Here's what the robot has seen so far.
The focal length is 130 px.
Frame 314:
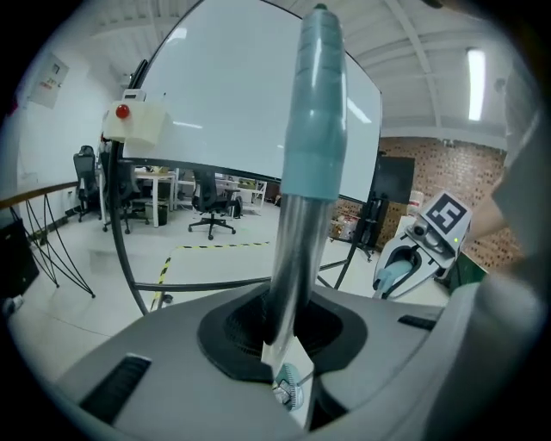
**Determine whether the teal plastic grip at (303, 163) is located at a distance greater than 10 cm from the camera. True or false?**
false

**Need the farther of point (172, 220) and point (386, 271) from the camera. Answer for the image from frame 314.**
point (172, 220)

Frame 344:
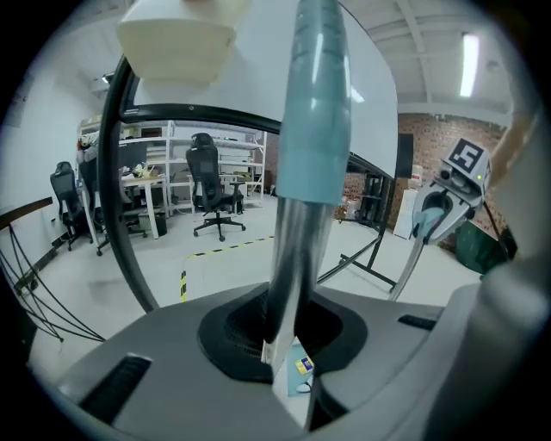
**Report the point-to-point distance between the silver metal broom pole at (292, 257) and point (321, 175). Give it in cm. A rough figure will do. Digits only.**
4

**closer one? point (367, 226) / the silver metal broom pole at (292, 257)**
silver metal broom pole at (292, 257)

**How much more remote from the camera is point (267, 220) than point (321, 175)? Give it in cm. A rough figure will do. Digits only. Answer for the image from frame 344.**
217

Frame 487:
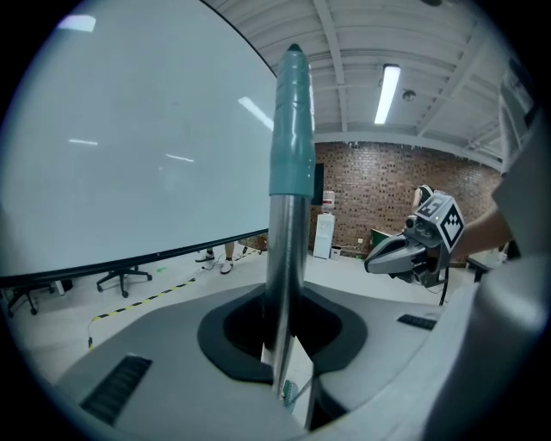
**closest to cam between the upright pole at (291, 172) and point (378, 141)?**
upright pole at (291, 172)

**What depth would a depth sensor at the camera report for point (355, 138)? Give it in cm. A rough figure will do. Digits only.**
229

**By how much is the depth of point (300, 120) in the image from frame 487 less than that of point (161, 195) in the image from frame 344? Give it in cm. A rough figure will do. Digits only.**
188

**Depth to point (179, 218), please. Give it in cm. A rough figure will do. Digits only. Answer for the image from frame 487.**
27

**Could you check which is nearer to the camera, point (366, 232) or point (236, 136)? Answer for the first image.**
point (236, 136)

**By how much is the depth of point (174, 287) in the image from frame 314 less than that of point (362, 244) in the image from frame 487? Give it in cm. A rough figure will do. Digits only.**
199

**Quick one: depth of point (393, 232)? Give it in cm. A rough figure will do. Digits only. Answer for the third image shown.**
208

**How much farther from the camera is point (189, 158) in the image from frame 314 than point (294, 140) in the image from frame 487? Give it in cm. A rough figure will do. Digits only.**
24

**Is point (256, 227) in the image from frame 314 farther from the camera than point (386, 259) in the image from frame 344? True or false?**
true

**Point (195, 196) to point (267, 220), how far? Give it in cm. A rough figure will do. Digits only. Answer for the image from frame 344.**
122

